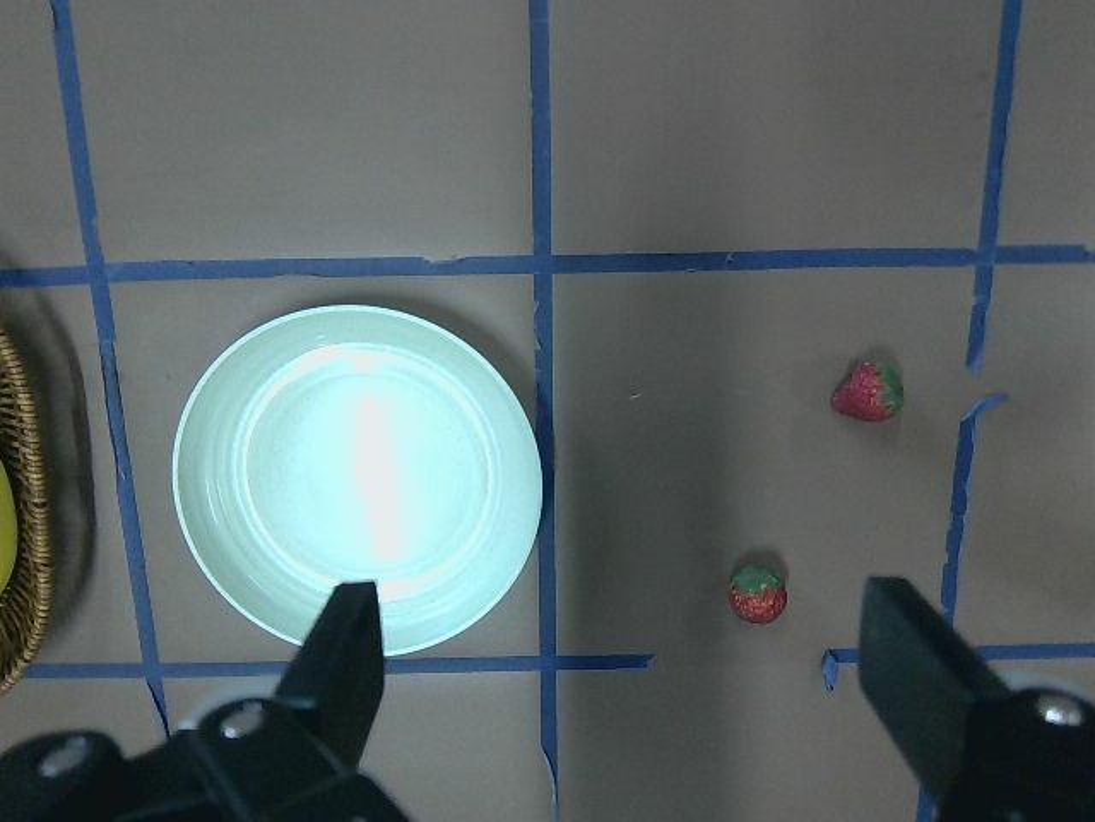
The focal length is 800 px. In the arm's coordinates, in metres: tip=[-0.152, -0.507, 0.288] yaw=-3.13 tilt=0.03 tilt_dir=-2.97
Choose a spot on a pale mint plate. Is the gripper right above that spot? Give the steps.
Pale mint plate: pixel (351, 444)
Where the gripper would land: (578, 373)
Offset right in the image ≈ -0.126 m
Offset up in the image ≈ -0.037 m
Image right, in the arm's axes = (cos(yaw), sin(yaw)) = (cos(-3.13), sin(-3.13)) = (-1.000, -0.012)
Image up, in the arm's axes = (-sin(yaw), cos(yaw)) = (0.012, -1.000)
Move = offset right · image right + offset up · image up = -0.126 · (-1.000, -0.012) + (-0.037) · (0.012, -1.000) = (0.126, 0.039) m
Target = tip + move = (-0.152, -0.507) + (0.126, 0.039) = (-0.026, -0.468) m
Length of the move = √(0.126² + 0.039²) = 0.132 m
Lined up (within 0.02 m)? 0.132 ≥ 0.02, so no
